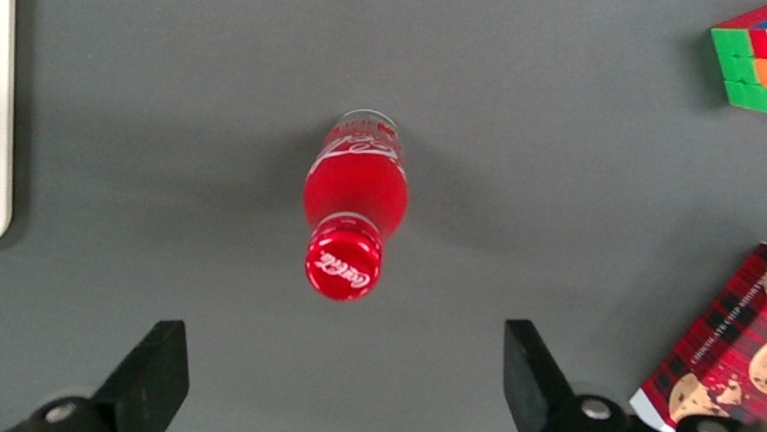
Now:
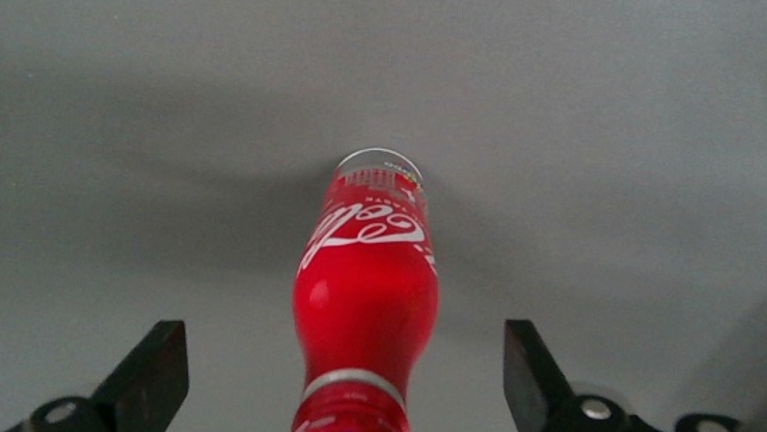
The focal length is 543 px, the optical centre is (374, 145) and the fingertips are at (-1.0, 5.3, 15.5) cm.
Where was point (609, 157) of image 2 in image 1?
[546, 114]
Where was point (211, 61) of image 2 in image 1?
[232, 41]
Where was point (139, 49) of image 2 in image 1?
[177, 34]
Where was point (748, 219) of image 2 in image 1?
[658, 163]
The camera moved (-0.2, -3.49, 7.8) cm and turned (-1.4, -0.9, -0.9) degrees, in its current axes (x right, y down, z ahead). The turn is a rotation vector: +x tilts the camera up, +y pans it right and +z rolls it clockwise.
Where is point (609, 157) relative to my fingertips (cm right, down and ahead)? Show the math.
In image 1: (546, 114)
Lens distortion: small
Corrected for the turn = (546, 114) rotated by (1.4, 0.9, 0.9) degrees = (556, 103)
Disparity in y = 103 - 157 = -54 px
Pixels from centre = 103 - 145 = -42 px
Depth = (focal length * move down - pixels from centre * move ahead) / disparity = (543 * (-3.49) - (-42) * 7.8) / (-54) = (-1895.07 - (-327.6)) / (-54) = -1567.47 / (-54) = 29.0 cm
Right of the camera = (x - centre x) * depth / focal length = (609 - 374) * 29.0 / 543 = 12.6 cm
Down from the camera = (y - centre y) * depth / focal length = (157 - 145) * 29.0 / 543 = 0.6 cm
From the fingertips = (right, down, depth) - fingertips = (12.6, 0.6, 29.0) - (-1.0, 5.3, 15.5) = (13.6, -4.7, 13.5) cm
If I closed now, would that point be between the fingertips? no
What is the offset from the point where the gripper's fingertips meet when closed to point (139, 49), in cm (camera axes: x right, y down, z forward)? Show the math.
In image 1: (177, 34)
Lens distortion: small
Corrected for the turn = (177, 34) rotated by (1.4, 0.9, 0.9) degrees = (187, 18)
Disparity in x = 187 - 139 = 48 px
Pixels from centre = 187 - 374 = -187 px
Depth = (focal length * move right - pixels from centre * move ahead) / disparity = (543 * (-0.2) - (-187) * 7.8) / 48 = (-108.6 - (-1458.6)) / 48 = 1350 / 48 = 28.1 cm
Right of the camera = (x - centre x) * depth / focal length = (139 - 374) * 28.1 / 543 = -12.2 cm
Down from the camera = (y - centre y) * depth / focal length = (49 - 145) * 28.1 / 543 = -5.0 cm
From the fingertips = (right, down, depth) - fingertips = (-12.2, -5.0, 28.1) - (-1.0, 5.3, 15.5) = (-11.2, -10.3, 12.6) cm
If I closed now, would that point be between the fingertips? no
